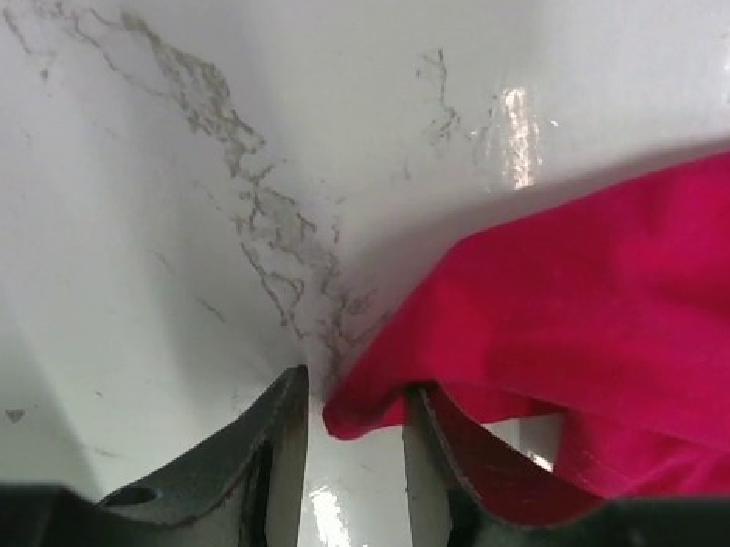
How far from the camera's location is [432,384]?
5.04 inches

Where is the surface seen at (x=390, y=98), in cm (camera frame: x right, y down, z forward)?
(0.5, -3.6, 12.8)

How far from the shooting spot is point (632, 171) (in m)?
0.14

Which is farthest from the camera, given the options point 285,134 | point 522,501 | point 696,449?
point 696,449

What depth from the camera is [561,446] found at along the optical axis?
6.18 inches

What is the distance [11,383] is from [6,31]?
0.255ft

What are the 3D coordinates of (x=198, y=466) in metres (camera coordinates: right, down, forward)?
(-0.024, 0.027, 0.084)

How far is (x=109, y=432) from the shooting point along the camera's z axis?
150 mm

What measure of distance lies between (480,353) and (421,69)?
0.209ft

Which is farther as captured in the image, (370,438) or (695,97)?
(370,438)

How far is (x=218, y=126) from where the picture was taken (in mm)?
126

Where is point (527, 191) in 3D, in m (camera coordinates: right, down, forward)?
(0.037, -0.018, 0.139)

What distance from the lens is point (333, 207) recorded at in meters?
0.14

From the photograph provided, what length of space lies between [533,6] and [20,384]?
142 millimetres

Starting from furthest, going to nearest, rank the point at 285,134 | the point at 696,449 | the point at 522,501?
1. the point at 696,449
2. the point at 285,134
3. the point at 522,501

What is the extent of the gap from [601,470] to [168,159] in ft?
0.41

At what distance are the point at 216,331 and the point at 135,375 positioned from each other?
23 millimetres

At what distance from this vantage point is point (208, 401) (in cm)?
15.0

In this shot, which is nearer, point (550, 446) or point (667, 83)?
point (667, 83)

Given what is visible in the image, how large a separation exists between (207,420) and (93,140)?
0.235 feet

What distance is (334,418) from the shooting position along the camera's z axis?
15.2 cm

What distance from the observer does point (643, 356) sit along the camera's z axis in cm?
14.0
